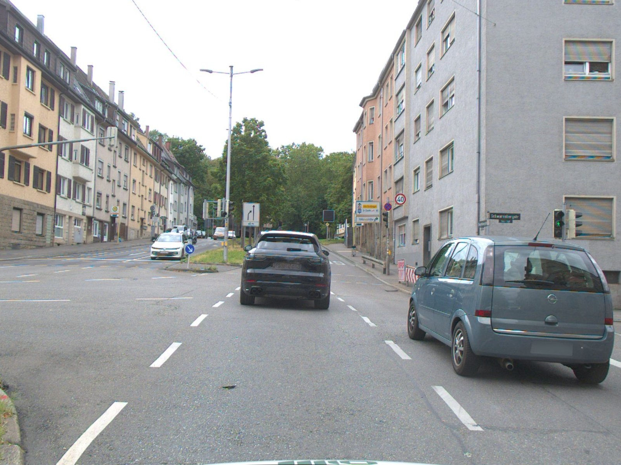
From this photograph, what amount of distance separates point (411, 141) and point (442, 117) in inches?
276

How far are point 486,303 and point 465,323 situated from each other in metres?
0.67

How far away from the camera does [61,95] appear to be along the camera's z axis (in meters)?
48.3

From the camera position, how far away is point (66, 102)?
5020cm

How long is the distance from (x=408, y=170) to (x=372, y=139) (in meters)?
15.0

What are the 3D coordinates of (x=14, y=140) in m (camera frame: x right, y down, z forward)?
(-19.00, -5.62, 39.81)

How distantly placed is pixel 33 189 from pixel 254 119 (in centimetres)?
1696

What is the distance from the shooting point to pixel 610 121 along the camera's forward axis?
22.6 m

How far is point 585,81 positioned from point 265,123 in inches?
1178

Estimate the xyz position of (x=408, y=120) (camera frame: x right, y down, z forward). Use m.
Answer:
(5.73, -6.25, 36.66)

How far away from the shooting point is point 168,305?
1267 cm

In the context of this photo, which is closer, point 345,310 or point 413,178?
point 345,310

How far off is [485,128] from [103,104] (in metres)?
47.5

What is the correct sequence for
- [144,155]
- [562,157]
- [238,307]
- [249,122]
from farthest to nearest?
1. [144,155]
2. [249,122]
3. [562,157]
4. [238,307]

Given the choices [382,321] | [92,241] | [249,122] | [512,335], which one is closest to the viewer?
[512,335]

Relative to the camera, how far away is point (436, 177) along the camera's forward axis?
29962 millimetres

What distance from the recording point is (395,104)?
40506 millimetres

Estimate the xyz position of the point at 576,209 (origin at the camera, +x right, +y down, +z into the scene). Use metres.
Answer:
(9.45, -0.76, 22.53)

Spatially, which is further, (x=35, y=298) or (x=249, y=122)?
(x=249, y=122)

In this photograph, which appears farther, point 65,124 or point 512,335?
point 65,124

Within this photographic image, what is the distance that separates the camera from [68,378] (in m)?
6.23

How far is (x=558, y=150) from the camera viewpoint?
22473 mm

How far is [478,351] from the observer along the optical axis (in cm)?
678
